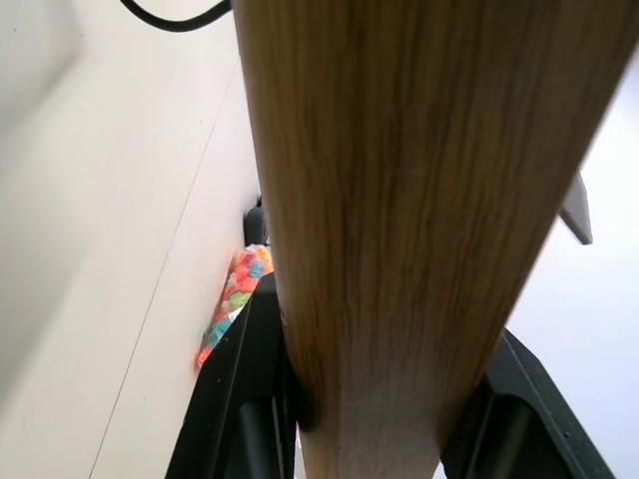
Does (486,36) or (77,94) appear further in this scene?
(77,94)

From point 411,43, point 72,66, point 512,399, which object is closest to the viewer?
point 411,43

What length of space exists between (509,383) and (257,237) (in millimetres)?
608

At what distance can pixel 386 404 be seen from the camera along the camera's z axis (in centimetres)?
6.1

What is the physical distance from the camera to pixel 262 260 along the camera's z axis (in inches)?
21.61

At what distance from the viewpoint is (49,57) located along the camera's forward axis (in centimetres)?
21.0

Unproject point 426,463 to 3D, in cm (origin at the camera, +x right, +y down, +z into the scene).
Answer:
(2.1, 4.2, 7.3)

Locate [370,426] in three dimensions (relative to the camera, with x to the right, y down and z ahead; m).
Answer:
(0.009, 0.031, 0.065)

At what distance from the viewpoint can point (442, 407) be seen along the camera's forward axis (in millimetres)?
62

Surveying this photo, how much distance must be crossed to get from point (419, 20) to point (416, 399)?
5.2cm

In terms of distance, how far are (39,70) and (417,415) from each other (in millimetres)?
243

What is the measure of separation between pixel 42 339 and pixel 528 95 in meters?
0.25

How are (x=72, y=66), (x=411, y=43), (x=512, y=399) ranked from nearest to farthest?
(x=411, y=43), (x=512, y=399), (x=72, y=66)

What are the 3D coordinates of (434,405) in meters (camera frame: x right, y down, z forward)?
(0.019, 0.026, 0.062)

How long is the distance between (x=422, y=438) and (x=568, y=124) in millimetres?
54

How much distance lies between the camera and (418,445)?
6.9 cm

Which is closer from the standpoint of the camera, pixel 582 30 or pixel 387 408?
pixel 582 30

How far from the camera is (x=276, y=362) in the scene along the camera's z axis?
0.06 meters

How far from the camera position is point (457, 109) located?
3.9 centimetres

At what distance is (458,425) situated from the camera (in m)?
0.07

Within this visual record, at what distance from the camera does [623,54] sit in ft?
0.13

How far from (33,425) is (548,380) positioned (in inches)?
9.53

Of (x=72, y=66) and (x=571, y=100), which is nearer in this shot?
(x=571, y=100)
